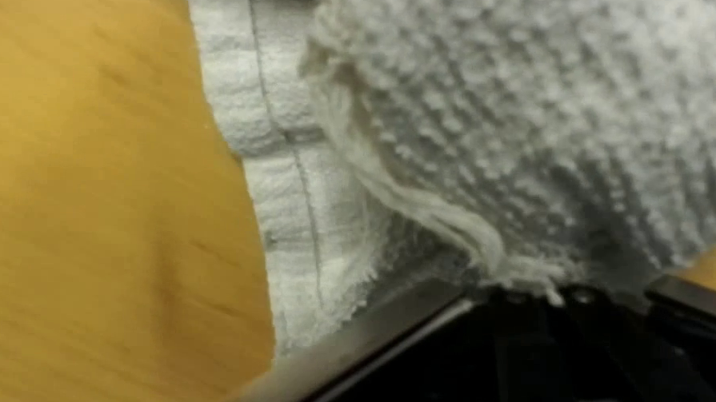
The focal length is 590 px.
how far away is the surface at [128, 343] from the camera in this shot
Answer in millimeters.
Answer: 177 mm
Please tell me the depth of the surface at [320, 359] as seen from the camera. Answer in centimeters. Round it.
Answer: 10 cm
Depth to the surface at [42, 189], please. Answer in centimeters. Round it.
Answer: 16 cm
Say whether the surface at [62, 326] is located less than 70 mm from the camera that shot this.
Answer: No
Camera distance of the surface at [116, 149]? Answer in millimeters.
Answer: 159 mm
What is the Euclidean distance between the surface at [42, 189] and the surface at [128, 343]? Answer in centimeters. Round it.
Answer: 5 cm
